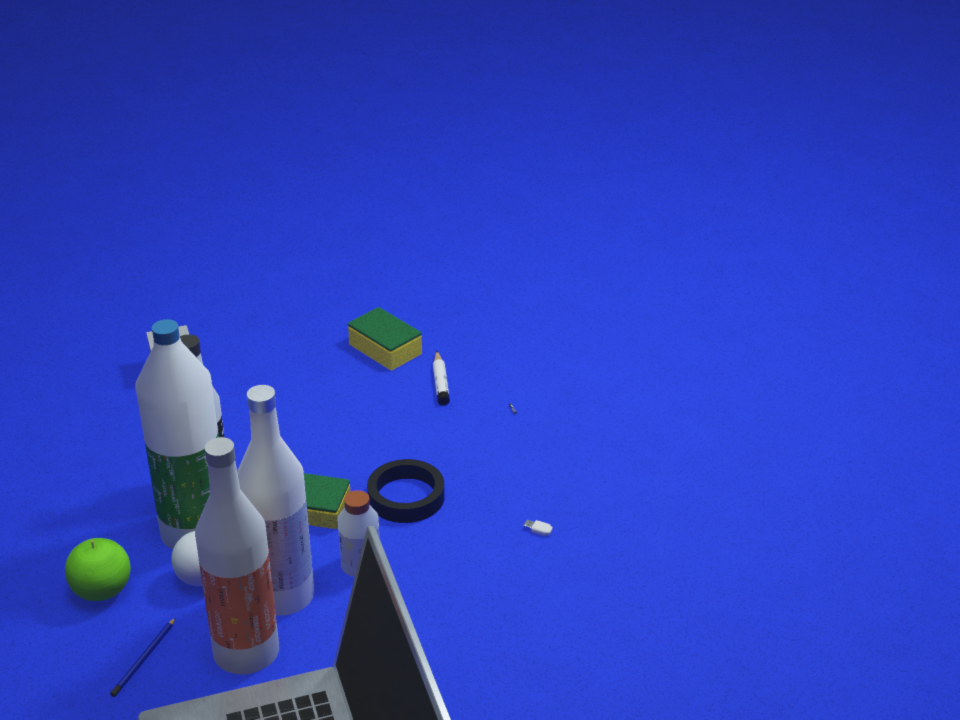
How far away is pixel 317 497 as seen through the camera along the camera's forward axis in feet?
6.223

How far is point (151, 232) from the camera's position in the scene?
8.200ft

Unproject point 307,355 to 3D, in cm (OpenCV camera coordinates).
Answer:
(-25.5, -0.7, 220.9)

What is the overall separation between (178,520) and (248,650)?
0.749ft

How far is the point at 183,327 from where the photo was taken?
216.7 cm

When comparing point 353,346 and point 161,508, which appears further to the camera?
point 353,346

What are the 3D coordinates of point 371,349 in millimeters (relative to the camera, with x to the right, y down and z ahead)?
(-159, -15, 2189)

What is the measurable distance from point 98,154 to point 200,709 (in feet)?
4.522

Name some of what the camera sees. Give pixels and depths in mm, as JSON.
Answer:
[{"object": "pen", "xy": [142, 658], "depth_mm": 1711}, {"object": "bottle", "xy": [176, 430], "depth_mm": 1751}]

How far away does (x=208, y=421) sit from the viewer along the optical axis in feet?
5.822

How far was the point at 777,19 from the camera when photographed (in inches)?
126.92

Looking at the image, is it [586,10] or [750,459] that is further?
[586,10]

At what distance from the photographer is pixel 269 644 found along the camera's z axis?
5.565 feet

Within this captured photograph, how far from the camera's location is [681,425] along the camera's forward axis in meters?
2.071

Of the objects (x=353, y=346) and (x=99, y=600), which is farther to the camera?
(x=353, y=346)

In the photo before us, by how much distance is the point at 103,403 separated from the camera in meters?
2.115

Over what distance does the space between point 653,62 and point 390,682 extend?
1849mm

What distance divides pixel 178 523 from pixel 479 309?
0.661 meters
